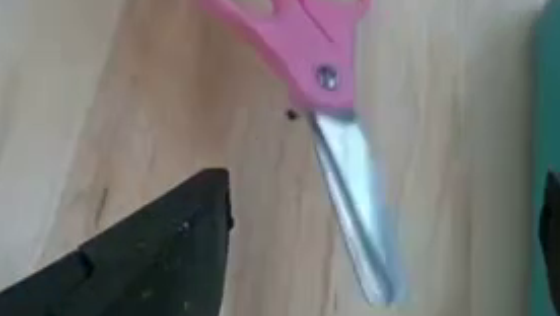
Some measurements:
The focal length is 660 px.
The nearer to the camera, of the spot at pixel column 416, row 61 and the spot at pixel column 222, row 92, is the spot at pixel column 222, row 92.
Seen from the camera, the spot at pixel column 479, row 274 lies at a depth of twenty-two centimetres.
From the viewpoint of this photo, the spot at pixel column 477, row 98 is twenty-five centimetres away.
The photo places the spot at pixel column 114, row 118 at a depth of eighteen centimetres.
Seen from the camera, the spot at pixel column 159, row 177 lies at a depth of eighteen centimetres.
